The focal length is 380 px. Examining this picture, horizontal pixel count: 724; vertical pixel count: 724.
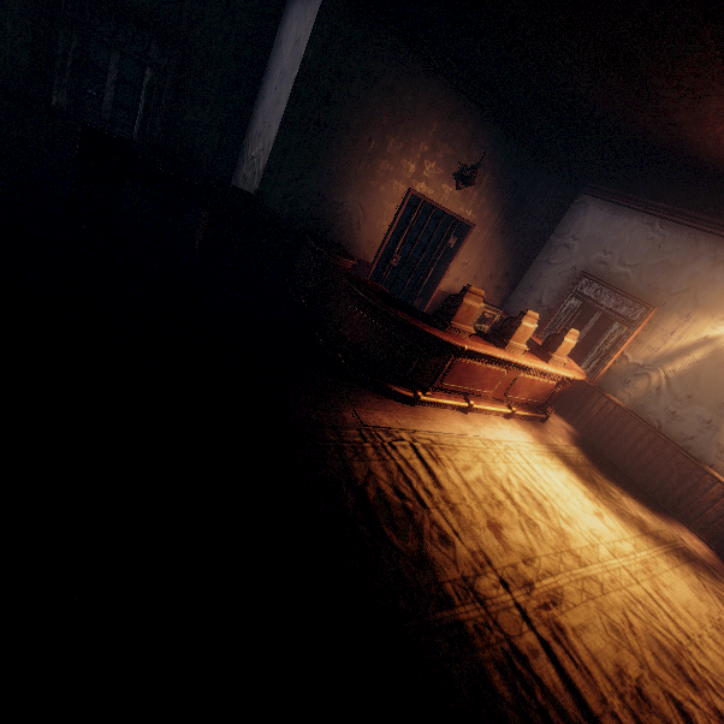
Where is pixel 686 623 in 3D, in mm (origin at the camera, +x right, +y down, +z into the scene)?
(3035, 2442, 3550)

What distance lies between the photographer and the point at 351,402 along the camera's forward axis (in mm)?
4260

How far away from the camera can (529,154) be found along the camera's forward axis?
6839mm

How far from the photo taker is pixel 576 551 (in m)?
3.73

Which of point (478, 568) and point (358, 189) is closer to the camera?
point (478, 568)

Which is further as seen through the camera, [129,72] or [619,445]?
[129,72]

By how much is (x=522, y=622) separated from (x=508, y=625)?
162 mm

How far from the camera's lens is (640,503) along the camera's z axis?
5.50 m

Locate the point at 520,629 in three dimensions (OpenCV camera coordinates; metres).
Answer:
(1.10, 1.85, 2.65)

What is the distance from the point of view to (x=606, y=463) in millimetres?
6299

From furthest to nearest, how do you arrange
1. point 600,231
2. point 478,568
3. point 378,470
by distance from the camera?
point 600,231 > point 378,470 > point 478,568

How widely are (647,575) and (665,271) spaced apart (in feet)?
16.1

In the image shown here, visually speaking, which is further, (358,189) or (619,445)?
(619,445)

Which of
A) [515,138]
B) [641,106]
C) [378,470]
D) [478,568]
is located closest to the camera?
[478,568]

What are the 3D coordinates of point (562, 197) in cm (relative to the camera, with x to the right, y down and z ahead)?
(408, -333, 770)

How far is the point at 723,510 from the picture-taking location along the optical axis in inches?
208

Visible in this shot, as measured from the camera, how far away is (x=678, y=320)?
6074 mm

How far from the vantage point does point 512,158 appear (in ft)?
22.1

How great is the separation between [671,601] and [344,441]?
3.60m

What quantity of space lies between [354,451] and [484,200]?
5684 mm

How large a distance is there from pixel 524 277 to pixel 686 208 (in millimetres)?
2964

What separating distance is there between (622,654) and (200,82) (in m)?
8.62

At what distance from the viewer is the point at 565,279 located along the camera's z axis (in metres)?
7.74
